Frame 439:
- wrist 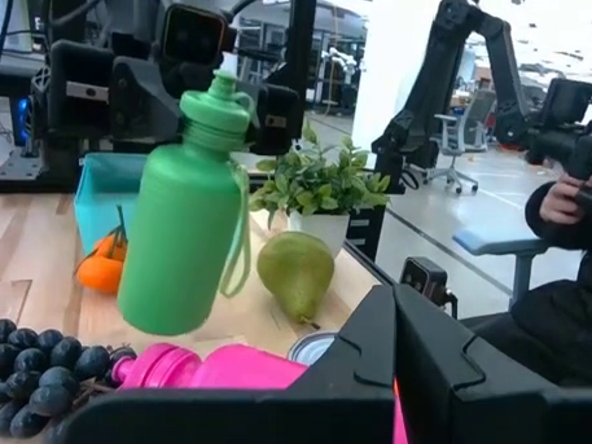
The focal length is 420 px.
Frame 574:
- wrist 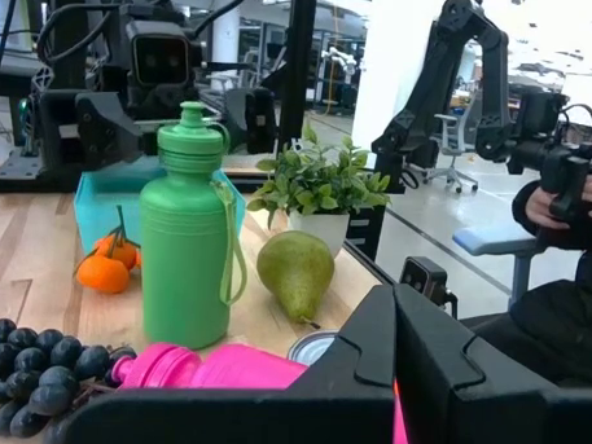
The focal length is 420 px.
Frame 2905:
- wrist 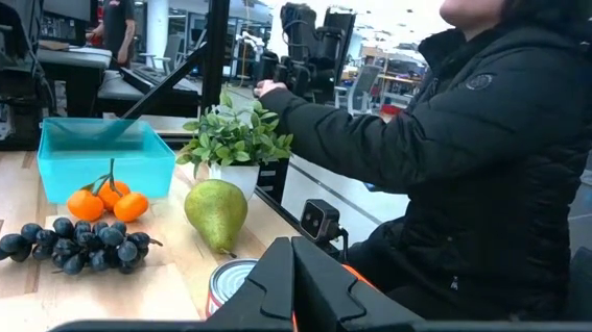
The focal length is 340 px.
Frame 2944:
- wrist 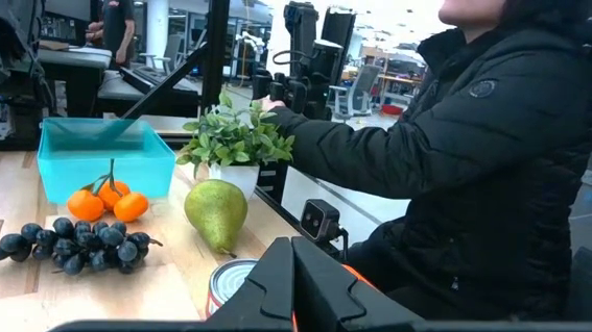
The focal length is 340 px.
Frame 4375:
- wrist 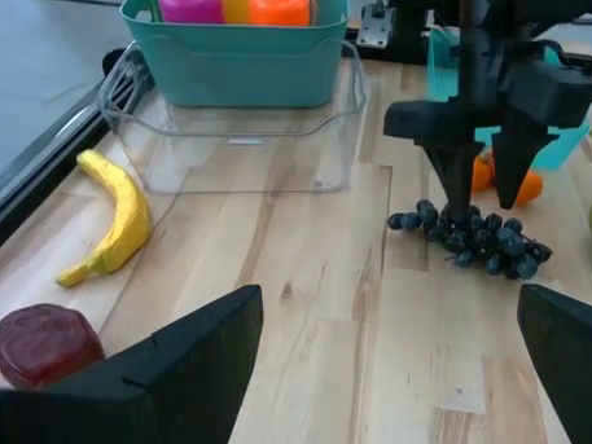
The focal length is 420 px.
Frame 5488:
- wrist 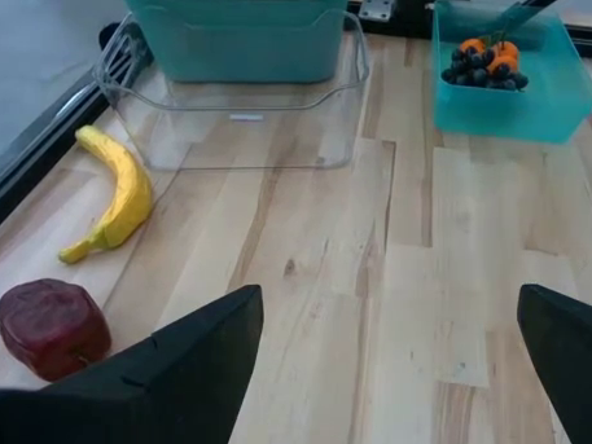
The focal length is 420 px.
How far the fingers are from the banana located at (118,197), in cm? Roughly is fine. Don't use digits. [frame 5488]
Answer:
thirty-five centimetres
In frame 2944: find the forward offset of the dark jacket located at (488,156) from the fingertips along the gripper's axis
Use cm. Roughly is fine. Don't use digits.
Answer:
thirty-two centimetres
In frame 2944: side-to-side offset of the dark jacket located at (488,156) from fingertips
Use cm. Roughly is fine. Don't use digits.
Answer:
right twenty-eight centimetres
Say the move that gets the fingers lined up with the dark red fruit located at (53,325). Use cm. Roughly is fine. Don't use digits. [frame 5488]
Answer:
left twenty-one centimetres / down ten centimetres
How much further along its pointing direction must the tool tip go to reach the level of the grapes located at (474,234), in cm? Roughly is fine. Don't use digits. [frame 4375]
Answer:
twenty-seven centimetres
